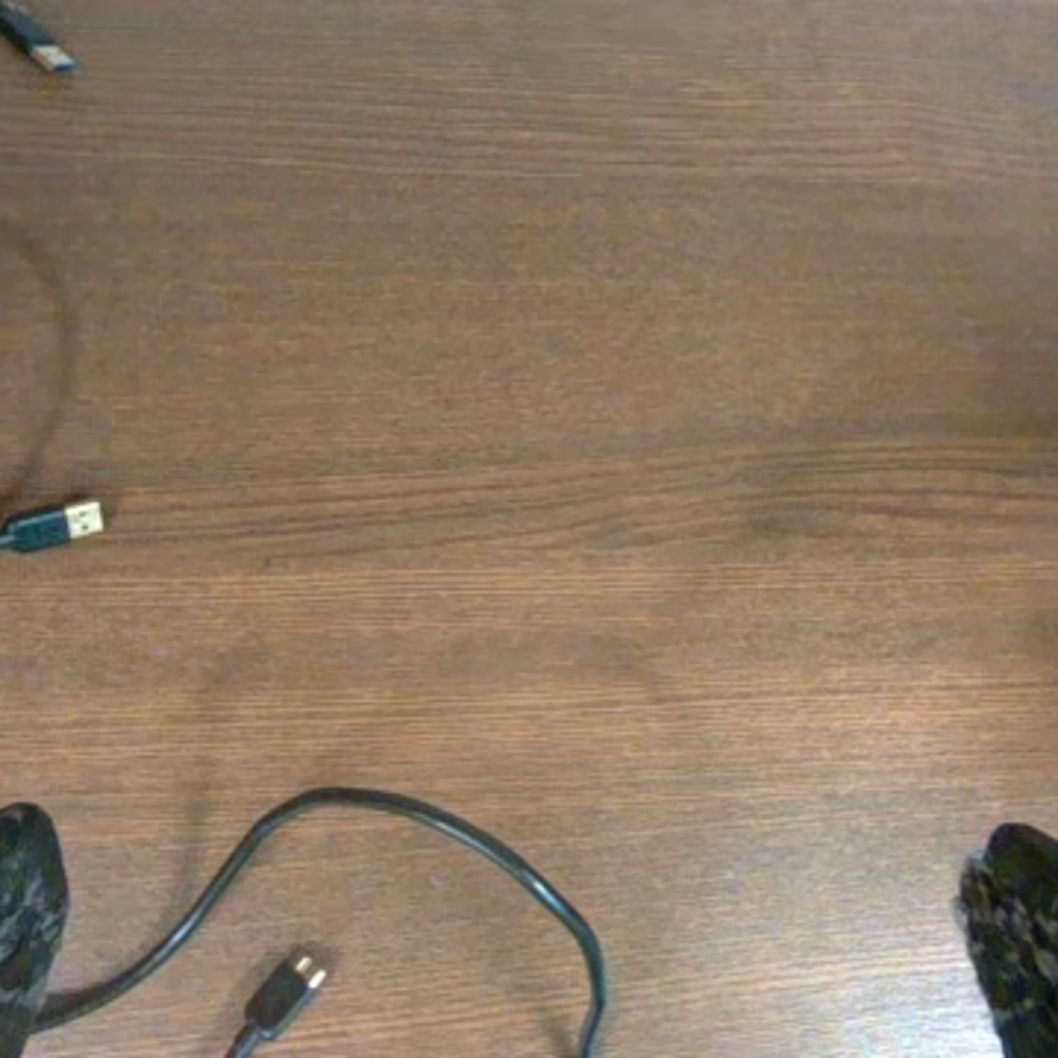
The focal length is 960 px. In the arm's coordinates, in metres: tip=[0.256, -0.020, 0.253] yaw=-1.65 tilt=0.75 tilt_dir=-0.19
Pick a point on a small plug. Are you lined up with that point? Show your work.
Small plug: at (54, 527)
Where the gripper would land if lowered vertically: (462, 826)
Gap right in the picture ~ -0.154 m
Gap up in the picture ~ 0.103 m
Picture right, in the arm's axes = (cos(yaw), sin(yaw)) = (cos(-1.65), sin(-1.65)) = (-0.079, -0.997)
Picture up, in the arm's axes = (-sin(yaw), cos(yaw)) = (0.997, -0.079)
Move = gap right * picture right + gap up * picture up = -0.154 * (-0.079, -0.997) + 0.103 * (0.997, -0.079) = (0.115, 0.145) m
New position = tip + move = (0.256, -0.020) + (0.115, 0.145) = (0.371, 0.125) m
Distance to move = sqrt(0.115**2 + 0.145**2) = 0.185 m
Lined up (within 0.02 m)? 0.185 >= 0.02, so no
